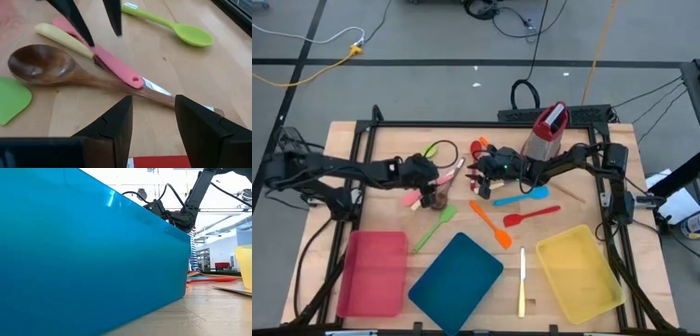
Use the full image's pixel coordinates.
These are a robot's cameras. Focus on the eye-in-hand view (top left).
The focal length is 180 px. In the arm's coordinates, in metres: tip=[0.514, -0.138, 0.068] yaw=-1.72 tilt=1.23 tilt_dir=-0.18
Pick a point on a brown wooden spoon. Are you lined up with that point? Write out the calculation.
Brown wooden spoon: pixel (41, 62)
Spot straight below the gripper: (143, 149)
Gap right in the image ≈ -0.115 m
Gap up in the image ≈ 0.087 m
Image right, in the arm's axes = (cos(yaw), sin(yaw)) = (cos(-1.72), sin(-1.72)) = (-0.149, -0.989)
Image up, in the arm's axes = (-sin(yaw), cos(yaw)) = (0.989, -0.149)
Move = gap right × image right + gap up × image up = -0.115 × (-0.149, -0.989) + 0.087 × (0.989, -0.149) = (0.103, 0.101) m
Goal = tip + move = (0.514, -0.138) + (0.103, 0.101) = (0.617, -0.037) m
Distance to move = √(0.103² + 0.101²) = 0.144 m
Lined up (within 0.02 m)? 0.144 ≥ 0.02, so no
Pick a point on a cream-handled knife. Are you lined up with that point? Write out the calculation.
Cream-handled knife: pixel (63, 35)
Spot straight below the gripper: (143, 149)
Gap right in the image ≈ -0.110 m
Gap up in the image ≈ 0.149 m
Image right, in the arm's axes = (cos(yaw), sin(yaw)) = (cos(-1.72), sin(-1.72)) = (-0.149, -0.989)
Image up, in the arm's axes = (-sin(yaw), cos(yaw)) = (0.989, -0.149)
Move = gap right × image right + gap up × image up = -0.110 × (-0.149, -0.989) + 0.149 × (0.989, -0.149) = (0.164, 0.087) m
Goal = tip + move = (0.514, -0.138) + (0.164, 0.087) = (0.678, -0.051) m
Distance to move = √(0.164² + 0.087²) = 0.186 m
Lined up (within 0.02 m)? 0.186 ≥ 0.02, so no
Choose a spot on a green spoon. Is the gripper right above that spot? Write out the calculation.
Green spoon: pixel (179, 28)
Spot straight below the gripper: (143, 149)
Gap right in the image ≈ 0.060 m
Gap up in the image ≈ 0.183 m
Image right, in the arm's axes = (cos(yaw), sin(yaw)) = (cos(-1.72), sin(-1.72)) = (-0.149, -0.989)
Image up, in the arm's axes = (-sin(yaw), cos(yaw)) = (0.989, -0.149)
Move = gap right × image right + gap up × image up = 0.060 × (-0.149, -0.989) + 0.183 × (0.989, -0.149) = (0.172, -0.087) m
Goal = tip + move = (0.514, -0.138) + (0.172, -0.087) = (0.686, -0.225) m
Distance to move = √(0.172² + (-0.087)²) = 0.193 m
Lined up (within 0.02 m)? 0.193 ≥ 0.02, so no
